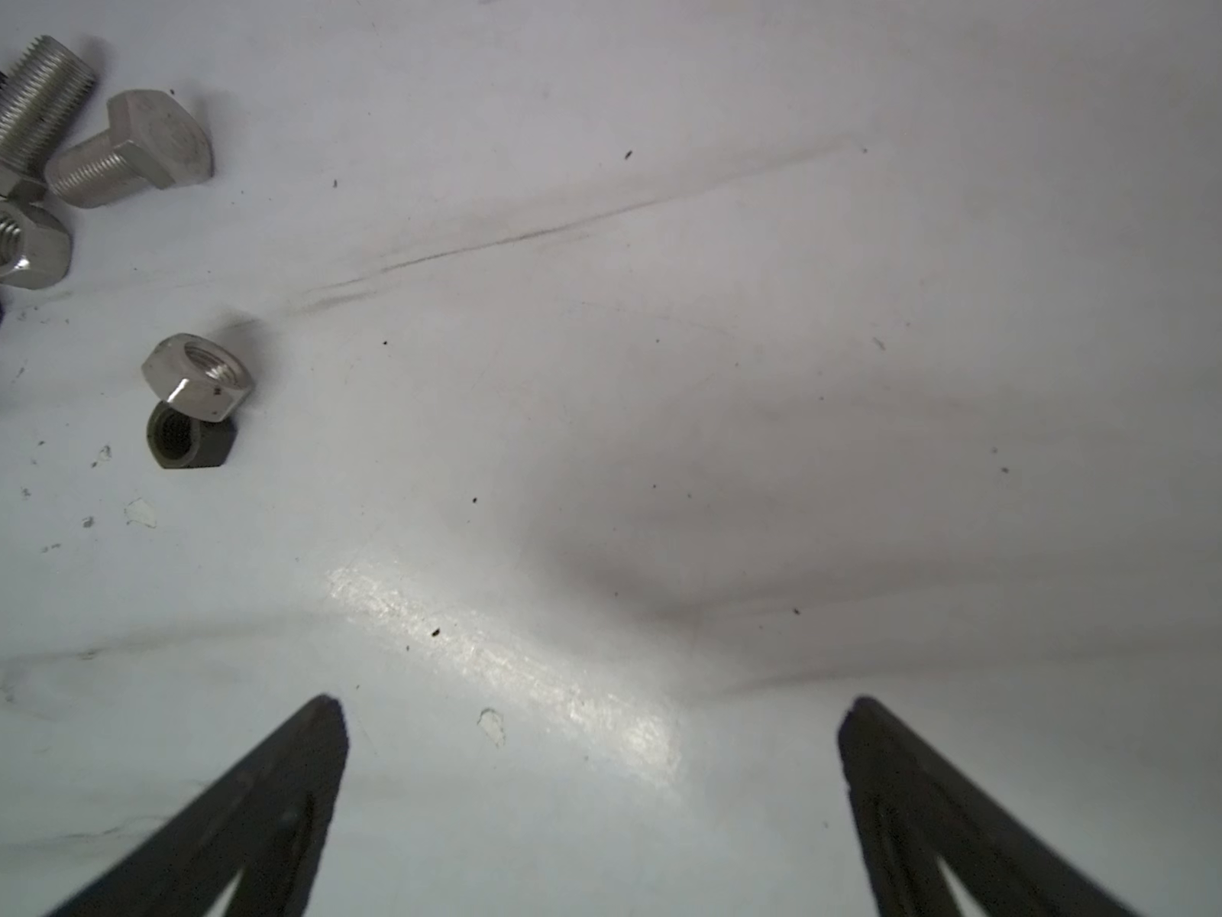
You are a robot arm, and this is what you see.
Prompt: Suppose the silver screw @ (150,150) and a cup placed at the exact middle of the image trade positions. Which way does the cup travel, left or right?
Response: Left.

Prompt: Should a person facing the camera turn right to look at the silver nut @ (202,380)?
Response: Yes.

